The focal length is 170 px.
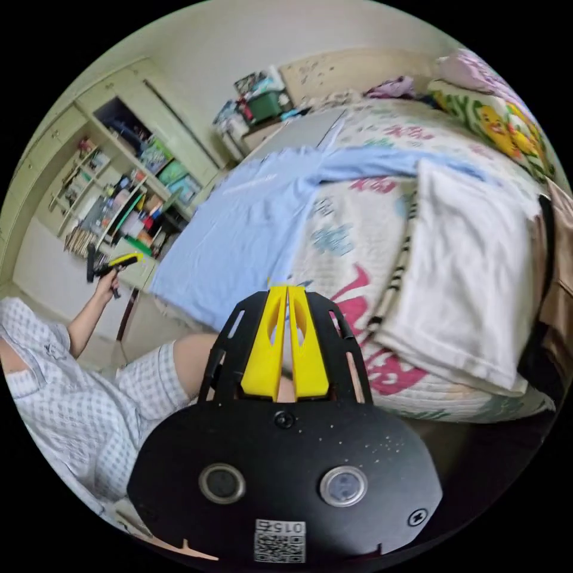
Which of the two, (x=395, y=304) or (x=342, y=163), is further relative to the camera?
(x=342, y=163)

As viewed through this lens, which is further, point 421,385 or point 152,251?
point 152,251

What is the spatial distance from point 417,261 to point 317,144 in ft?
2.55

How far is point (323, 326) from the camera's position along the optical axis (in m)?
0.09

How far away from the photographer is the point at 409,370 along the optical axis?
21.8cm

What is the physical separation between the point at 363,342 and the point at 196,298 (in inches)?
18.40

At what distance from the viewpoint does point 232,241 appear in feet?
1.64

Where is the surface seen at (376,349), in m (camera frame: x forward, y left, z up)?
(0.252, -0.147, -0.101)

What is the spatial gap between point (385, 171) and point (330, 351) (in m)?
0.56

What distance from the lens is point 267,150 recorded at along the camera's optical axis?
0.89 metres

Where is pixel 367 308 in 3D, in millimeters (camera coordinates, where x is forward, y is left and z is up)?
(285, -143, -35)

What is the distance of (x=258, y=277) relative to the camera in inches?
15.50

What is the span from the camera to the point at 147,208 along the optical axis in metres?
1.92

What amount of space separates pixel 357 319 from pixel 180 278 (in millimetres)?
600

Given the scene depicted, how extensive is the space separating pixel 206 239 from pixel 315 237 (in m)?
0.42

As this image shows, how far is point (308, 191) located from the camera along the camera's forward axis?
1.573 feet

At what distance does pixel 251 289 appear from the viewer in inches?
15.08

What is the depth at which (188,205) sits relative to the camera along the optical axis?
8.087 feet

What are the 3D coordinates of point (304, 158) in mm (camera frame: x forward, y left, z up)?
(606, -66, 572)

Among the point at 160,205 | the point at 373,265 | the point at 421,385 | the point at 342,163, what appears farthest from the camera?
the point at 160,205

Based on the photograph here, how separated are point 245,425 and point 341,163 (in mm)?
680

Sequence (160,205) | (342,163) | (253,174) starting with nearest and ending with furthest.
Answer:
(342,163), (253,174), (160,205)

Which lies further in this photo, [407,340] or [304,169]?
[304,169]
